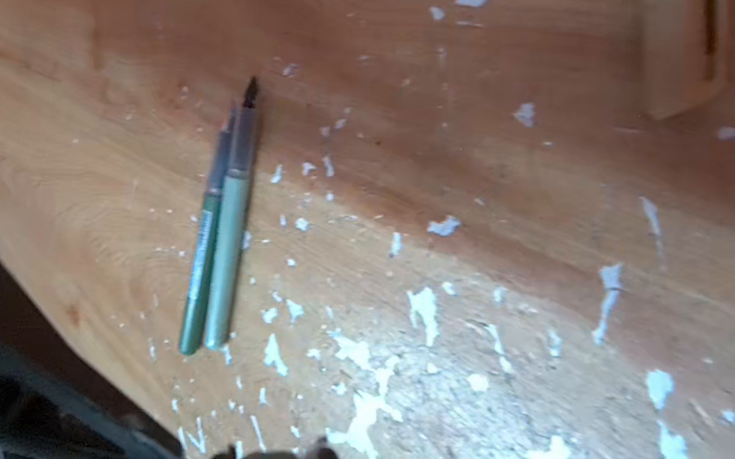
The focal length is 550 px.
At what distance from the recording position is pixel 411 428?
0.217m

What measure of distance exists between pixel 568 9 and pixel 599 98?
2.7 cm

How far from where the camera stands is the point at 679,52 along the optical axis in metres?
0.160

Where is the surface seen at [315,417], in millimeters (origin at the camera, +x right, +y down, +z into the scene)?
(-24, 73, 242)

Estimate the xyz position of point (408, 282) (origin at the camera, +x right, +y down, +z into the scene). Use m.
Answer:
(0.013, 0.017, 0.212)

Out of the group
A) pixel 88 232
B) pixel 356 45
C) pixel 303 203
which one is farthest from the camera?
pixel 88 232

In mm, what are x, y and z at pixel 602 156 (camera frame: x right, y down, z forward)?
(67, -21, 174)

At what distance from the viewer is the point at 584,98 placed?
0.574 feet

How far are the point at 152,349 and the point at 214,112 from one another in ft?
0.441

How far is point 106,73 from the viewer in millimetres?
316

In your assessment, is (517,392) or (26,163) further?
(26,163)

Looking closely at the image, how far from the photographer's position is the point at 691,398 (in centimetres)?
16.9

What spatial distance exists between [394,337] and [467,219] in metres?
0.052

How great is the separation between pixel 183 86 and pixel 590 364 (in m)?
0.217

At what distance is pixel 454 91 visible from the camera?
19.6cm

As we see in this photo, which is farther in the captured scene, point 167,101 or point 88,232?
point 88,232

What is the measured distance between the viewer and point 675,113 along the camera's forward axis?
0.164 metres

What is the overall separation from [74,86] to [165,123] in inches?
4.25

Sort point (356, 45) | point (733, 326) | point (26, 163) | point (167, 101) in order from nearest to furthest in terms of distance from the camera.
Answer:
point (733, 326) < point (356, 45) < point (167, 101) < point (26, 163)

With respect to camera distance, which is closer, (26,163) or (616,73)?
(616,73)

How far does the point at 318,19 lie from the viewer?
8.87 inches

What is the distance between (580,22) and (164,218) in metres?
0.219

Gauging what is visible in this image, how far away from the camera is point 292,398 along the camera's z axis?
249mm
